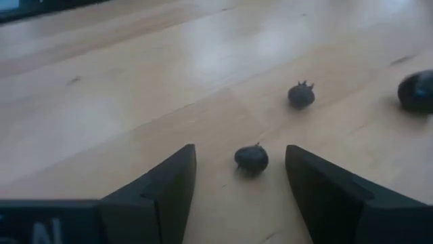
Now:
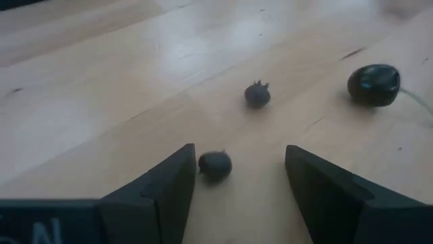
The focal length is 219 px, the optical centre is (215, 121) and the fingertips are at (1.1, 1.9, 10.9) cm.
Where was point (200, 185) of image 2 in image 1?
[236, 178]
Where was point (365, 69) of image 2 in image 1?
[418, 75]
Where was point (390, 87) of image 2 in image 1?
out of view
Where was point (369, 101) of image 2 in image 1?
[422, 108]
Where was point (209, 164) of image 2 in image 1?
[246, 158]
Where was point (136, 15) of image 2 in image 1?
[180, 17]
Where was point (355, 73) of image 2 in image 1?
[407, 79]
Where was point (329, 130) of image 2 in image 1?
[374, 135]
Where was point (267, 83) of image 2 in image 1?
[312, 84]
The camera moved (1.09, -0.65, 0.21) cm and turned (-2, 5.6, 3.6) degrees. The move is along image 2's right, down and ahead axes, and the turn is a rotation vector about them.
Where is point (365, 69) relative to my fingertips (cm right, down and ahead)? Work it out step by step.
Match in image 1: (418, 75)
Lens distortion: small
Corrected for the turn = (418, 75) rotated by (2, -5.6, -3.6) degrees = (380, 60)
Parallax in x = 380 - 365 = 15 px
Pixels from centre = 380 - 215 = 165 px
Depth = (focal length × move right - pixels from centre × move ahead) / parallax = (219 × 1.09 - 165 × 0.21) / 15 = (238.71 - 34.65) / 15 = 204.06 / 15 = 13.6 cm
Right of the camera = (x - centre x) × depth / focal length = (365 - 215) × 13.6 / 219 = 9.3 cm
Down from the camera = (y - centre y) × depth / focal length = (69 - 121) × 13.6 / 219 = -3.2 cm
Offset = (right, down, depth) - fingertips = (9.3, -3.2, 13.6) - (1.1, 1.9, 10.9) = (8.2, -5.1, 2.7) cm
Would closing now pinch that exact spot? no
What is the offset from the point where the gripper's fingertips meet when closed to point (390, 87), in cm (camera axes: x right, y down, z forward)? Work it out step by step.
Match in image 1: out of view, so can't triangulate
Depth ≈ 11.8 cm
Right of the camera ≈ 9.6 cm
Down from the camera ≈ -1.9 cm
Offset = (right, down, depth) - fingertips = (9.6, -1.9, 11.8) - (1.1, 1.9, 10.9) = (8.5, -3.8, 0.9) cm
Would closing now pinch that exact spot? no
